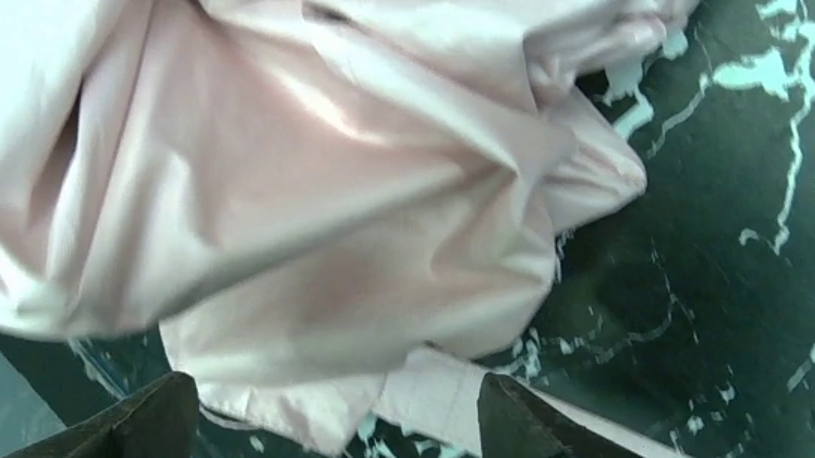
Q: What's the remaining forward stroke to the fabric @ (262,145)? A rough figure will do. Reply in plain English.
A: The forward offset of the fabric @ (262,145) from the gripper's fingertips along the approach axis is 3 cm.
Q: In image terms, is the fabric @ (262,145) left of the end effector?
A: yes
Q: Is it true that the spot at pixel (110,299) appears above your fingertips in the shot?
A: Yes.
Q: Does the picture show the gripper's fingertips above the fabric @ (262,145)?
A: No.
